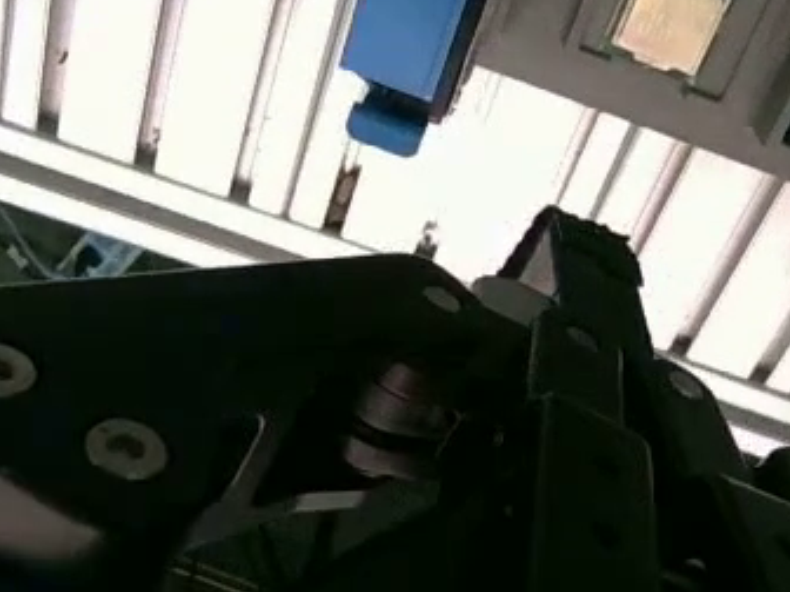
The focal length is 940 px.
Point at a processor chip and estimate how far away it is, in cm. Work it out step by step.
Pixel: (675, 5)
Edge pixels: (627, 1), (714, 36)
Span in the image = √((714 − 627)² + (36 − 1)²) = 94 px
Physical span ≈ 3.3 cm
Depth = focal length × physical span ÷ span in the image = 940 × 3.3 ÷ 94 = 33.0 cm
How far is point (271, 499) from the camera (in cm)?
9.9
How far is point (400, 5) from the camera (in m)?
0.188
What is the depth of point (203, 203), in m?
0.388
